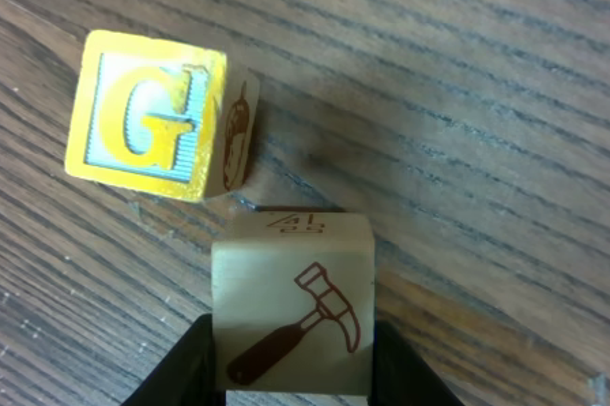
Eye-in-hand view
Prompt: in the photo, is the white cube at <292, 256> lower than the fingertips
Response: No.

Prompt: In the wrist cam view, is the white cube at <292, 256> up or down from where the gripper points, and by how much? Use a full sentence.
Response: In the gripper frame, the vertical correction needed to align with the white cube at <292, 256> is 2.4 centimeters up.

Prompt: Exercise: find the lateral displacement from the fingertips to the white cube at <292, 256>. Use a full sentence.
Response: For the fingers to line up with the white cube at <292, 256>, the hand should shift 0.3 centimeters left.

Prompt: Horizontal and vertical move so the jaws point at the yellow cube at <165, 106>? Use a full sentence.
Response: In the wrist camera view, aligning the jaws with the yellow cube at <165, 106> takes a move of 2.7 centimeters left and 4.8 centimeters up.

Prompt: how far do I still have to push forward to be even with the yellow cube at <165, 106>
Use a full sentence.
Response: The gripper's remaining advance to be level with the yellow cube at <165, 106> is 1.1 centimeters.

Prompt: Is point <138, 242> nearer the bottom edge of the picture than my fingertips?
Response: No.

